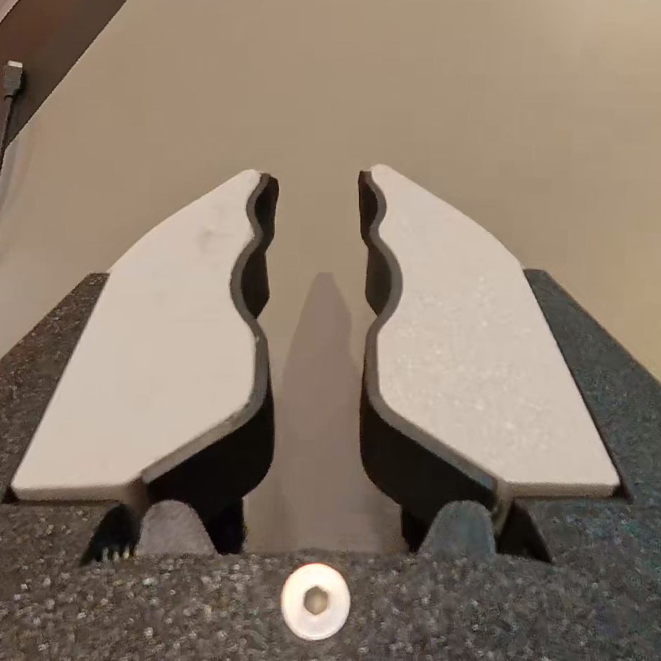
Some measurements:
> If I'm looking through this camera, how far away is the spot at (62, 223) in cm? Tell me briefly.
25.5 cm from the camera.
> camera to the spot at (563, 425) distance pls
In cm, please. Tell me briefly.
7.4 cm from the camera.
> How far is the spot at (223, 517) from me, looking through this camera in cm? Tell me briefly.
Estimated at 17.5 cm.
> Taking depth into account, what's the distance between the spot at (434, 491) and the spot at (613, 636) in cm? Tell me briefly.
2.4 cm
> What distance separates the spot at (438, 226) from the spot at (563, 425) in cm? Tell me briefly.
4.4 cm or so.
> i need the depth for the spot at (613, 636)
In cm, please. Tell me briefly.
It's 5.5 cm away.
